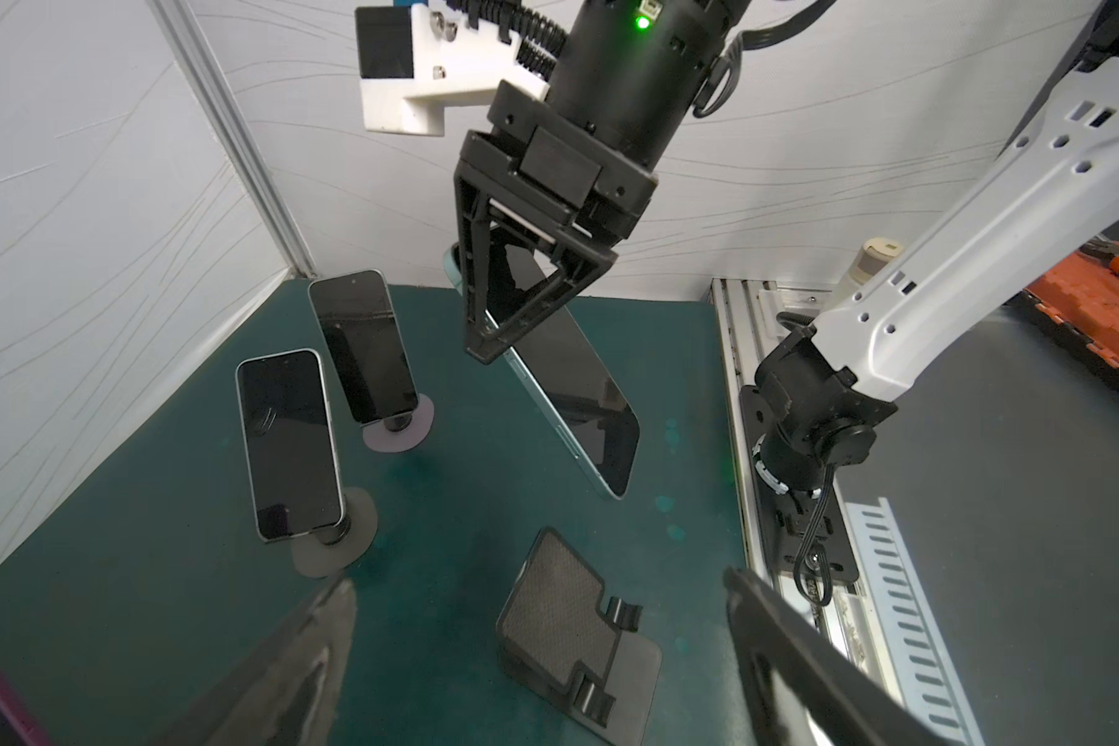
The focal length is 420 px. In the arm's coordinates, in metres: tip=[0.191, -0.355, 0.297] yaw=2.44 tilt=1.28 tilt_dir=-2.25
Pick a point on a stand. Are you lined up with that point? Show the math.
Stand: pixel (556, 614)
Where the gripper would land if lowered straight down: below the image
Gap right in the image ~ -0.005 m
Gap up in the image ~ 0.053 m
Image right, in the arm's axes = (cos(yaw), sin(yaw)) = (cos(2.44), sin(2.44)) = (-0.764, 0.645)
Image up, in the arm's axes = (-sin(yaw), cos(yaw)) = (-0.645, -0.764)
Move = gap right * image right + gap up * image up = -0.005 * (-0.764, 0.645) + 0.053 * (-0.645, -0.764) = (-0.030, -0.044) m
New position = tip + move = (0.191, -0.355) + (-0.030, -0.044) = (0.161, -0.399) m
Distance to move = sqrt((-0.030)**2 + (-0.044)**2) = 0.053 m
Lined up (within 0.02 m)? 0.053 >= 0.02, so no
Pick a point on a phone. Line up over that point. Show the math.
Phone: pixel (570, 387)
Where the gripper would land if lowered straight down: below the image
Gap right in the image ~ 0.011 m
Gap up in the image ~ 0.120 m
Image right, in the arm's axes = (cos(yaw), sin(yaw)) = (cos(2.44), sin(2.44)) = (-0.764, 0.645)
Image up, in the arm's axes = (-sin(yaw), cos(yaw)) = (-0.645, -0.764)
Move = gap right * image right + gap up * image up = 0.011 * (-0.764, 0.645) + 0.120 * (-0.645, -0.764) = (-0.086, -0.085) m
New position = tip + move = (0.191, -0.355) + (-0.086, -0.085) = (0.105, -0.440) m
Distance to move = sqrt((-0.086)**2 + (-0.085)**2) = 0.121 m
Lined up before the move (within 0.02 m)? 0.121 >= 0.02, so no
